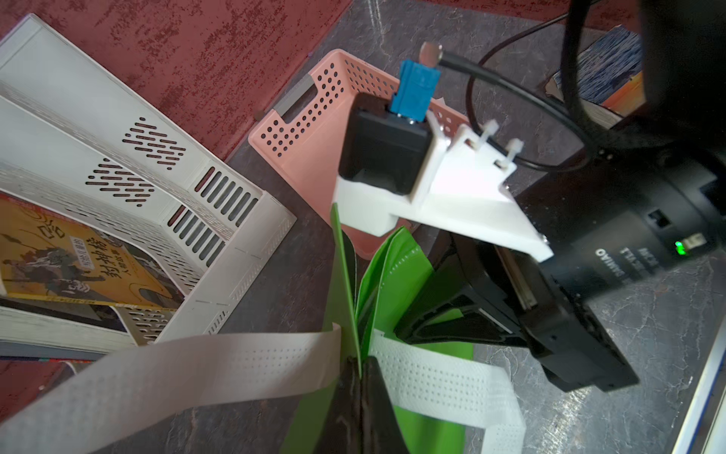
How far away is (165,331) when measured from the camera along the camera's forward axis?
0.317 metres

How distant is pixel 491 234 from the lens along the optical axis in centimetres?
10.0

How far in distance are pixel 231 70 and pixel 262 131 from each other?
179 mm

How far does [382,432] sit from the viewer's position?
2.44 inches

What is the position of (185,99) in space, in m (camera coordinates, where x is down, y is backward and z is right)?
(-0.209, -0.450, -0.309)

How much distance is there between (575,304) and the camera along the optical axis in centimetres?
9.7

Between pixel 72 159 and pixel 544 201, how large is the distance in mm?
565

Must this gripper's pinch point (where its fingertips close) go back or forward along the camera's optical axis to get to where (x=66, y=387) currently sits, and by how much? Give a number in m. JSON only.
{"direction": "back", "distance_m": 0.021}

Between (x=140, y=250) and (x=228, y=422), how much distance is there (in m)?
0.266

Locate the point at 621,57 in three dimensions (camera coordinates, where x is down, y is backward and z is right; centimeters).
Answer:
(-22.7, -36.6, 37.6)

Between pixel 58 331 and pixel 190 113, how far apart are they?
1.163 feet

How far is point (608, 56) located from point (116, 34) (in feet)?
2.300

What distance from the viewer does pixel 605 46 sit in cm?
37.7

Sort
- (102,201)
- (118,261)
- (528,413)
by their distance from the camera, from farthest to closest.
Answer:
1. (102,201)
2. (118,261)
3. (528,413)

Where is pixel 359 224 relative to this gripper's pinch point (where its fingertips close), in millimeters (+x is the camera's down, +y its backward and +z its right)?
(-51, -14, -1)

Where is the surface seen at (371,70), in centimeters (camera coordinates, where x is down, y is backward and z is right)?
(-22.5, -39.5, 1.7)

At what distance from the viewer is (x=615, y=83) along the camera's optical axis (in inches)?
13.94

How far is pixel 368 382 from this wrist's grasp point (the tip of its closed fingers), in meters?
0.017

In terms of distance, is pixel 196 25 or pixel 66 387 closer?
pixel 66 387

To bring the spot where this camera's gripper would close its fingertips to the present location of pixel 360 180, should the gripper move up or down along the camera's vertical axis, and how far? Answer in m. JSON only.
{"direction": "up", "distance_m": 0.067}

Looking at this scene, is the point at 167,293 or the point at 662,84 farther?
the point at 167,293

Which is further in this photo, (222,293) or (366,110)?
(222,293)

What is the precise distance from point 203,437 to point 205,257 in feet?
0.813

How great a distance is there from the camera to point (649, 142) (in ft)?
0.312

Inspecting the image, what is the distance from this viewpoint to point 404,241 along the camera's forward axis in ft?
0.463

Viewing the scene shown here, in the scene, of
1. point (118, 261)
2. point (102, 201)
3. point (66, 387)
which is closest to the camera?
point (66, 387)

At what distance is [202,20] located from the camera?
42.1cm
